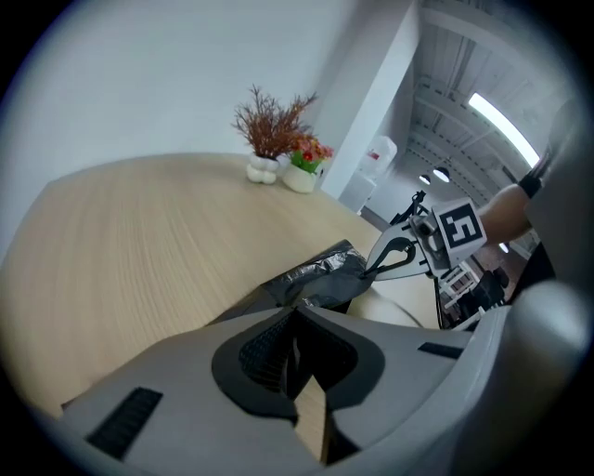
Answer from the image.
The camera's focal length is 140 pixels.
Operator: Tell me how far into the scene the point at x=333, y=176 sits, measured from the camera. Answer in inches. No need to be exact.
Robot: 41
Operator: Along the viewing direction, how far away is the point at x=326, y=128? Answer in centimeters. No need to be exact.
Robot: 82
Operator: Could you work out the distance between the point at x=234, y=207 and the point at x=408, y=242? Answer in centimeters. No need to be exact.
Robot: 34
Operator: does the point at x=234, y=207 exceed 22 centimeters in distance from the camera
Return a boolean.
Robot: True
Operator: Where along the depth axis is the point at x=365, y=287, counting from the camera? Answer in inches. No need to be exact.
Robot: 8
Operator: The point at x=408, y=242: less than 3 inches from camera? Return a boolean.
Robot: False
